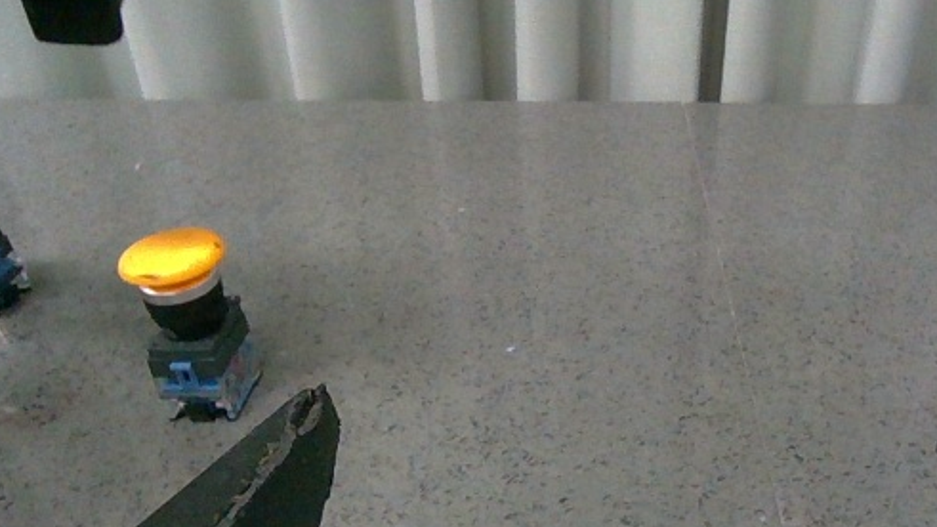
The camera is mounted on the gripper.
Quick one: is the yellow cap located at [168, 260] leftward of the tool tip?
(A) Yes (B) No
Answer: (A) Yes
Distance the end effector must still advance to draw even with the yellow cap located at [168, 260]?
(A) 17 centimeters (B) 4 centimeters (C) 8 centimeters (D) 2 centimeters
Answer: (A) 17 centimeters
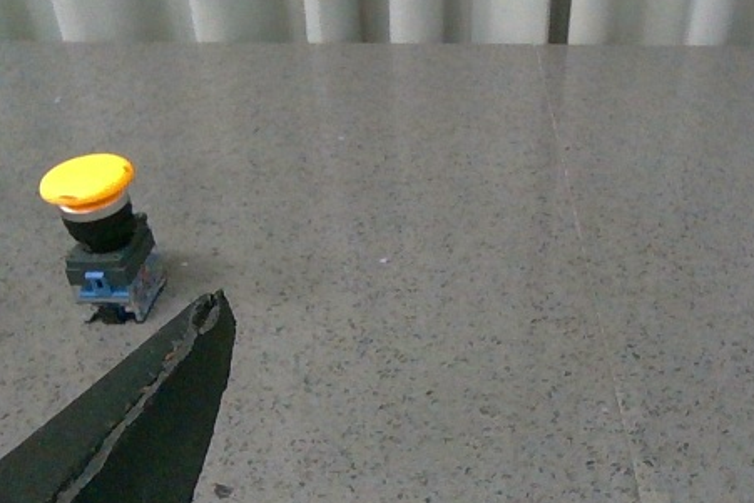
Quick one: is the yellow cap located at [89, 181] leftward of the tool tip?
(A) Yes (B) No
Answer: (A) Yes
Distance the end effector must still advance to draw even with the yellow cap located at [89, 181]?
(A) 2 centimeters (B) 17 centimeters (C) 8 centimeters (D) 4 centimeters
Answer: (B) 17 centimeters
